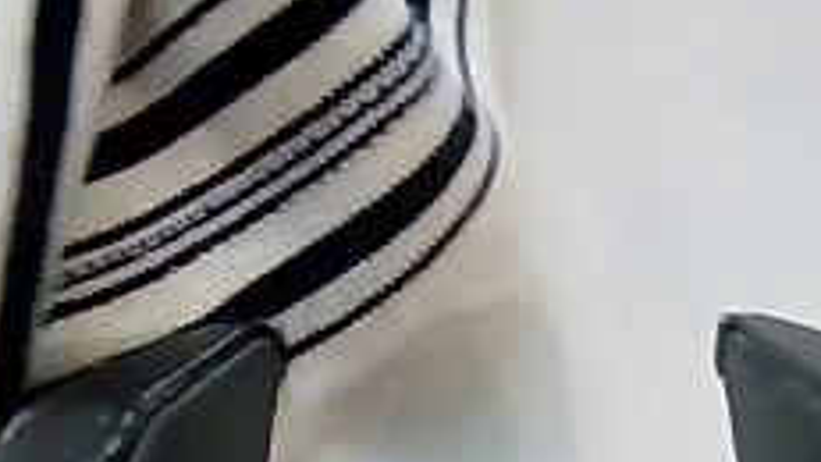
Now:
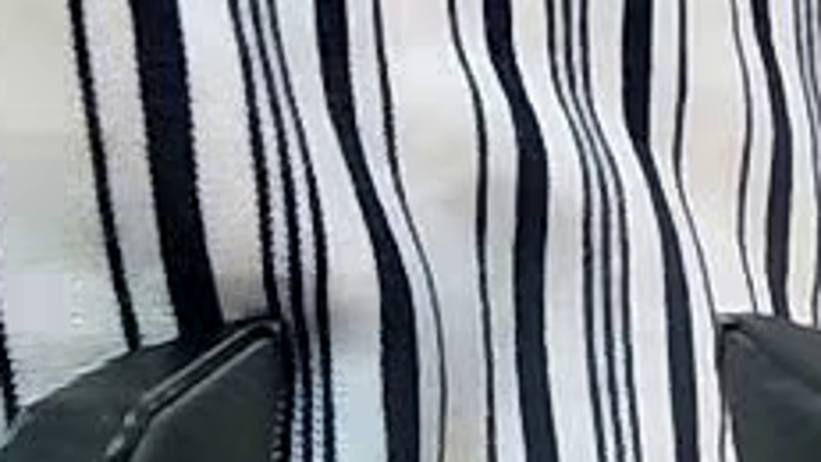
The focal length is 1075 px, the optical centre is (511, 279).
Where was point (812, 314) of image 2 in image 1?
out of view
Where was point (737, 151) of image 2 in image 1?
hidden
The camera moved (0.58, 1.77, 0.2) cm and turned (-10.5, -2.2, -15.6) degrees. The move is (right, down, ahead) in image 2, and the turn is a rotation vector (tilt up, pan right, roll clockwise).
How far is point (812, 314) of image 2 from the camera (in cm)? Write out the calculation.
Same point in image 1: out of view, so can't triangulate
Depth ≈ 13.4 cm
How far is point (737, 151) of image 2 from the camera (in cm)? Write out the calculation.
Same point in image 1: hidden, so can't triangulate
Depth ≈ 12.5 cm
